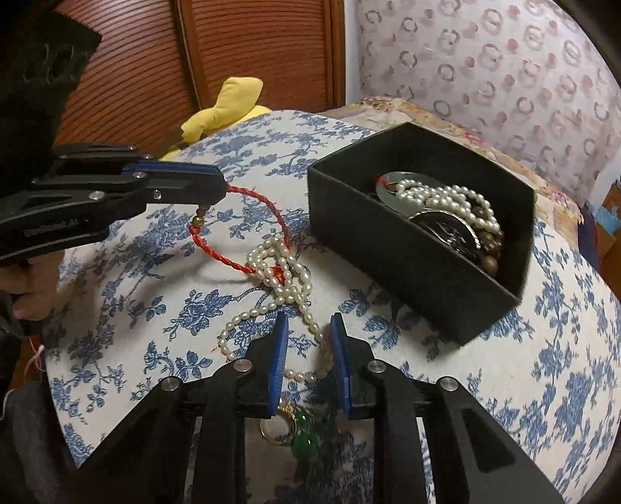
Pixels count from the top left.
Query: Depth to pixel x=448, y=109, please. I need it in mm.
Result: About 1360 millimetres.
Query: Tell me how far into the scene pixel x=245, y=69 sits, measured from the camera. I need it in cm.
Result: About 64.5 centimetres.
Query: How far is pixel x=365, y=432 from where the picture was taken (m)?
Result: About 0.094 metres.
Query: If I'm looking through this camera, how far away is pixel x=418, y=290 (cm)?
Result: About 11.7 centimetres.
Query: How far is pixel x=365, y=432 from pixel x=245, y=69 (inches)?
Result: About 39.5 inches.
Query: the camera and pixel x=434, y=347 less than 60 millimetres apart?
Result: No.
